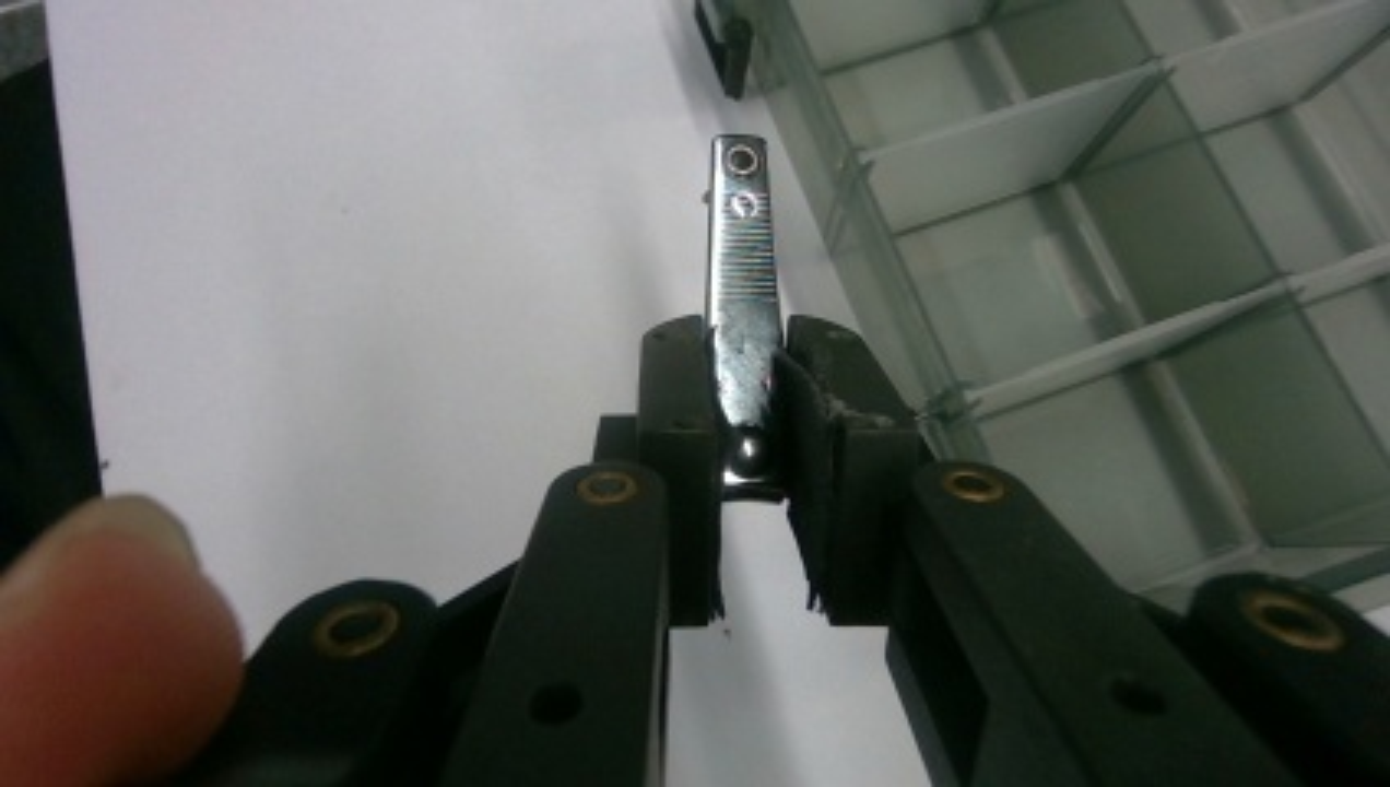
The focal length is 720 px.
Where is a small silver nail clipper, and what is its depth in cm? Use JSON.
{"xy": [742, 273], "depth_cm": 11.2}
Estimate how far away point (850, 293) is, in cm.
16.2
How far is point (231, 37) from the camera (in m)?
0.20
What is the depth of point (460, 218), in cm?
18.0
